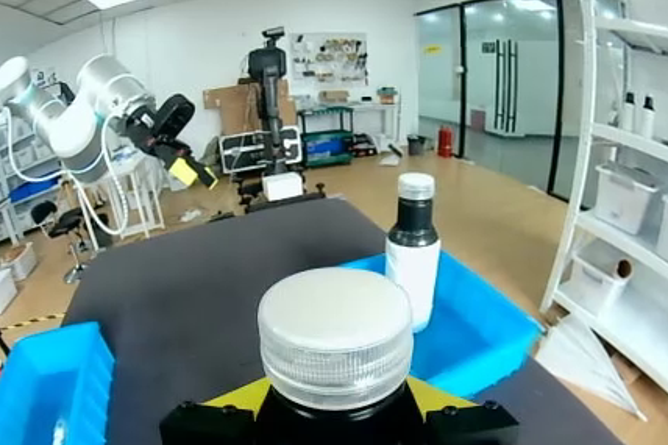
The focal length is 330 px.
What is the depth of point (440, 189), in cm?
325.1
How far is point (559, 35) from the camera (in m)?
2.336
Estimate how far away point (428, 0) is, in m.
3.773
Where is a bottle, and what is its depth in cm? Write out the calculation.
Location: (412, 239)
Endpoints: (386, 252), (439, 252)
Span in the image = 439 - 386 = 53 px
Actual span ≈ 6.1 cm
Depth = focal length · actual span / span in the image = 330 · 6.1 / 53 = 38.0 cm
